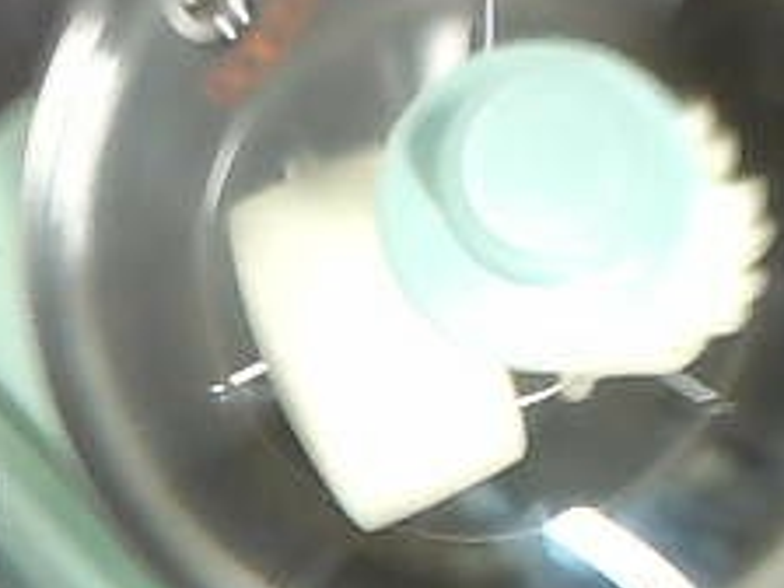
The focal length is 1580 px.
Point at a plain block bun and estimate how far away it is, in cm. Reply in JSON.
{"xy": [362, 351], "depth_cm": 26.3}
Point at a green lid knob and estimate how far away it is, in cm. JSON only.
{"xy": [533, 180], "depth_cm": 21.0}
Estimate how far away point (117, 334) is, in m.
0.250
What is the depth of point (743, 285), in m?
0.283
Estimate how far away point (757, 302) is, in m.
0.283
